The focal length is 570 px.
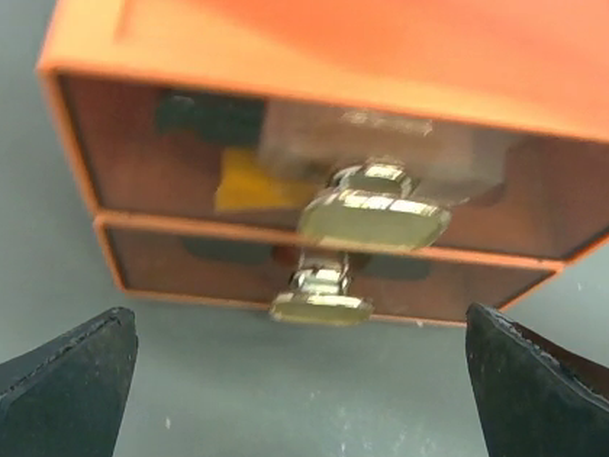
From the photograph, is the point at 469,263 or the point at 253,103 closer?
the point at 253,103

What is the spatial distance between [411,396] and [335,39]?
0.169m

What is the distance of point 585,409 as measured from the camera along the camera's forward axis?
8.5cm

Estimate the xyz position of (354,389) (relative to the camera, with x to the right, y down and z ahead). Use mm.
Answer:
(22, 71, 247)

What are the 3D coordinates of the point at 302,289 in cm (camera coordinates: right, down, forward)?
(-0.1, 2.3, 21.3)

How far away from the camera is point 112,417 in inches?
5.08

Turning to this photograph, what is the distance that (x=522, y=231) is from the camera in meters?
0.182

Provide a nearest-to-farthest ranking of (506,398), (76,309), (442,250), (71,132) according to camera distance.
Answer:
(506,398), (71,132), (442,250), (76,309)

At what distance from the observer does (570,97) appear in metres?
0.143

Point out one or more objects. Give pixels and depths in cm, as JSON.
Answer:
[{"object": "box", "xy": [402, 15], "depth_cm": 14.6}]

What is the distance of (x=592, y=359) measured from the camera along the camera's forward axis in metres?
0.273

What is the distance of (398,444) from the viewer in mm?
239

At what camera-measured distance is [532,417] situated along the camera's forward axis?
4.13 inches

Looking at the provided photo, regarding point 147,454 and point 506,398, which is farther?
point 147,454

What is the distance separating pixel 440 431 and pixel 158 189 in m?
0.163

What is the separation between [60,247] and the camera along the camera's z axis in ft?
0.831

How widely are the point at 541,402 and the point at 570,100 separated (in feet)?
0.260

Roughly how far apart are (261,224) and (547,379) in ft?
0.351
